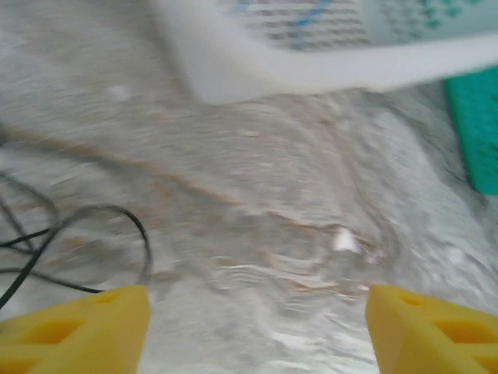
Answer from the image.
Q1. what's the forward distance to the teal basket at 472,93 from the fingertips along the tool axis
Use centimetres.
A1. The teal basket at 472,93: 23.6cm.

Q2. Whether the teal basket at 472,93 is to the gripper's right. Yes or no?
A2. Yes.

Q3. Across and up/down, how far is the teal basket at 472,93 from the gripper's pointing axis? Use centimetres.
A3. Move 20.8cm right and 2.8cm up.

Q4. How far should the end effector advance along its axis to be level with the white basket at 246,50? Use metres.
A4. 0.027m from the fingertips.

